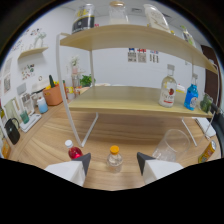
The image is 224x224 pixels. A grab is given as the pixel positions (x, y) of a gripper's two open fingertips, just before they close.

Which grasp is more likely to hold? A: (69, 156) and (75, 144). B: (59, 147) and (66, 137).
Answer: A

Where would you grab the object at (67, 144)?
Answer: [[66, 153], [79, 147]]

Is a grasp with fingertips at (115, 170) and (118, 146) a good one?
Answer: Yes

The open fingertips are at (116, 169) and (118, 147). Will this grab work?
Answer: Yes

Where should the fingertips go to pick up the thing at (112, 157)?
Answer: [[102, 159], [125, 152]]

